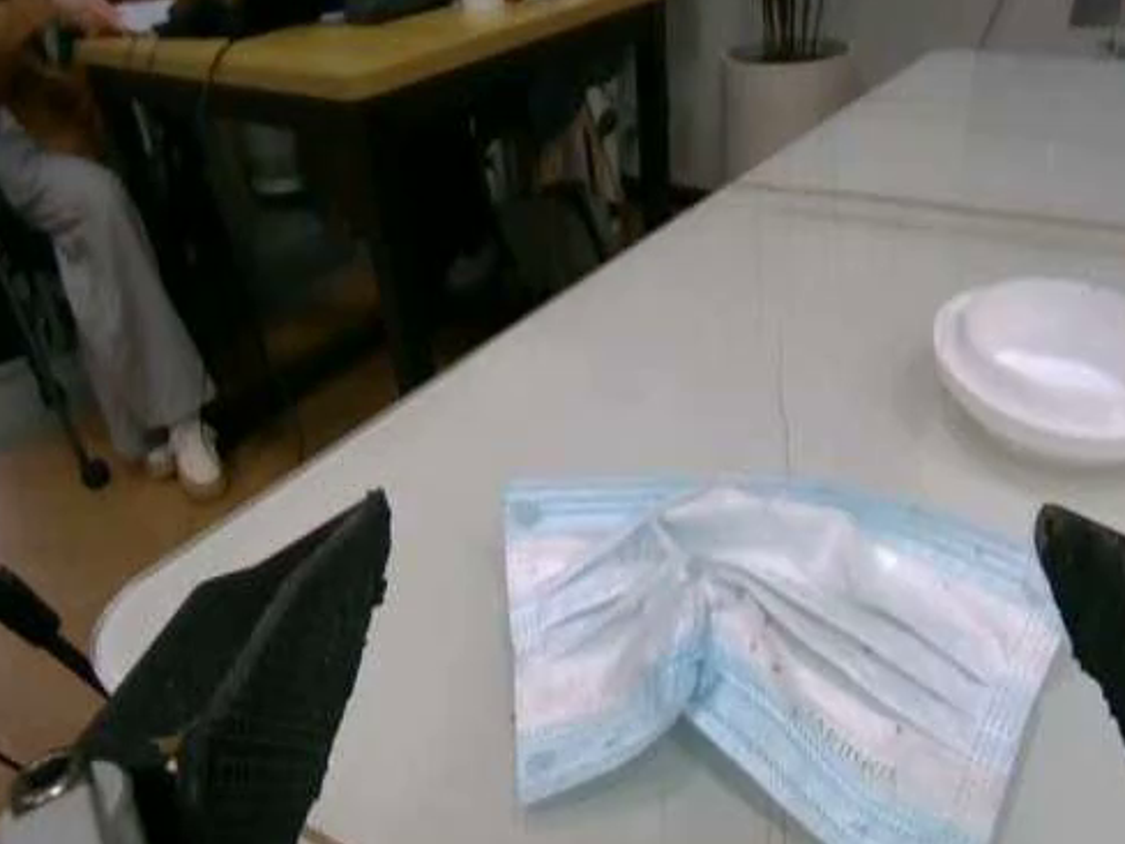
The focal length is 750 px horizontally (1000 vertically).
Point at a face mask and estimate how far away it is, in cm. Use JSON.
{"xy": [856, 642], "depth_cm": 20.3}
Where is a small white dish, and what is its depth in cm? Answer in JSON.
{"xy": [1107, 397], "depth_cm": 25.6}
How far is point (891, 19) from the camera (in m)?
2.233
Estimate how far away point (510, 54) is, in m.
1.225
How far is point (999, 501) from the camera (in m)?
0.240
